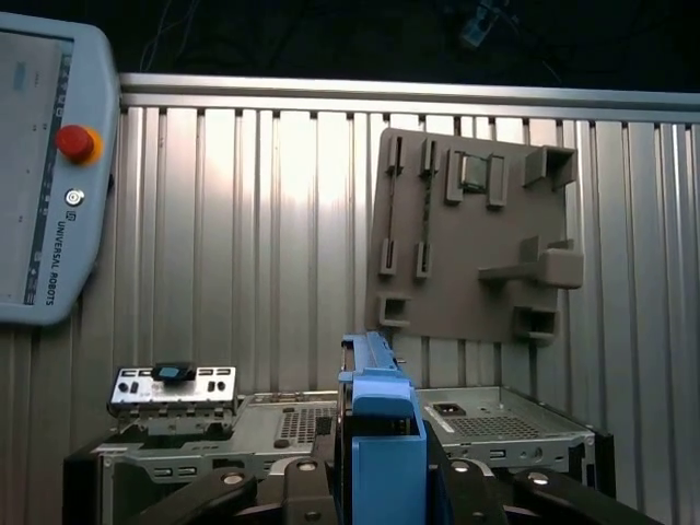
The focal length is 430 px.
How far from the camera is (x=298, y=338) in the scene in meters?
0.454

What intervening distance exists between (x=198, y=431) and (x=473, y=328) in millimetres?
288

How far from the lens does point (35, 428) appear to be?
42.8 centimetres

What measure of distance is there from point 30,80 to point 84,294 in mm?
215

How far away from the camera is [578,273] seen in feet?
1.078

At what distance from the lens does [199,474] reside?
271mm

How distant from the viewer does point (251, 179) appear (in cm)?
46.0

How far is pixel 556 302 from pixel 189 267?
1.296 feet

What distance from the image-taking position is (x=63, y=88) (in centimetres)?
41.8

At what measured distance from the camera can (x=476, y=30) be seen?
1377 mm

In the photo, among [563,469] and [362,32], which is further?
[362,32]

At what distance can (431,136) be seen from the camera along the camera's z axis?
0.469 m

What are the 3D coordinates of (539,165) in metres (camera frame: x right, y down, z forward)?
(0.196, -0.106, 0.444)

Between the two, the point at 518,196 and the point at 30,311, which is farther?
the point at 518,196

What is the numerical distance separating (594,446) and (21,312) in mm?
494

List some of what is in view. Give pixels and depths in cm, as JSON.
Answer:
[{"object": "disk", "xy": [377, 421], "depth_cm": 12.3}]

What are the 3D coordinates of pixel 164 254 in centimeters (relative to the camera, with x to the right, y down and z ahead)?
(-19.3, -1.5, 44.8)

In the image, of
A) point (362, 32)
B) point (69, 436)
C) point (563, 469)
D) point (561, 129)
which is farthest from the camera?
point (362, 32)
